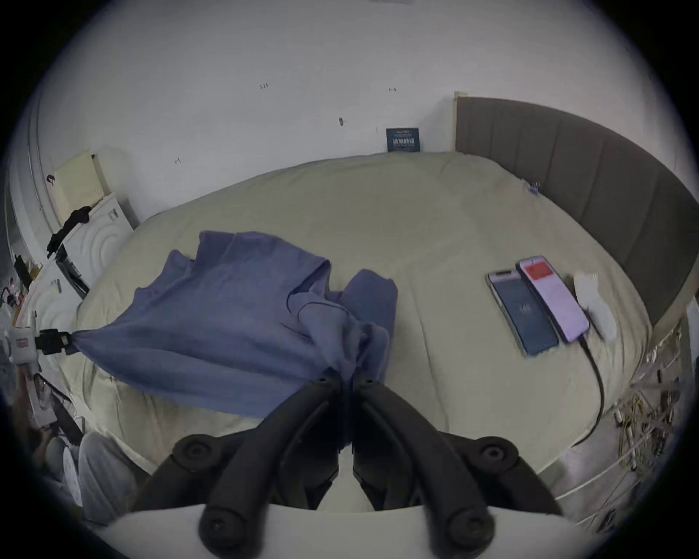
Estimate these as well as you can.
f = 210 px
how far between point (472, 322) and point (404, 108)
[millimeters] Roughly is fine. My estimate is 1065 millimetres.
depth from camera for point (404, 108)
[millimeters] Roughly is fine. That's 772 millimetres.
Tell me how far into the scene point (477, 219) sits, measured from the camera. [millimeters] Roughly is fine. Close to 359 millimetres.
